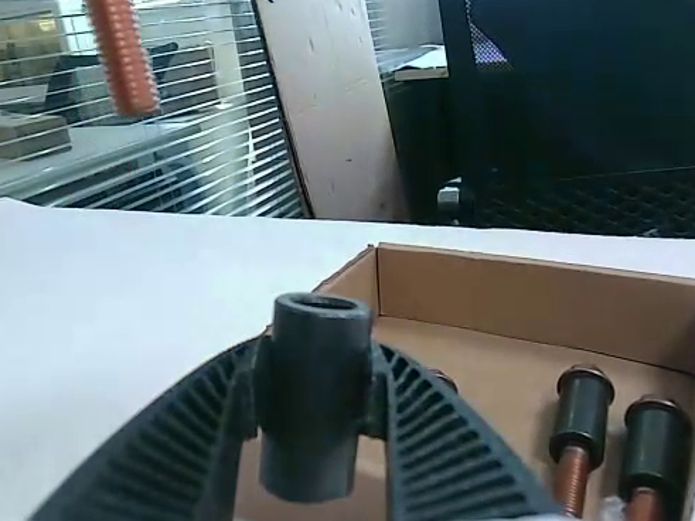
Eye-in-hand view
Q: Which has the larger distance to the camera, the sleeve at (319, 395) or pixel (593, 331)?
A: Pixel (593, 331).
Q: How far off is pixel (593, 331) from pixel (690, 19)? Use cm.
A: 46.1 centimeters.
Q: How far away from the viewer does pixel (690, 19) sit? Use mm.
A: 600 millimeters.
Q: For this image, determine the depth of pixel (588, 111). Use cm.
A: 66.4 centimeters.
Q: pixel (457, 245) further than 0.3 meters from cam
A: Yes.
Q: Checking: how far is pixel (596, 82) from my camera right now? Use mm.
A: 651 millimeters.
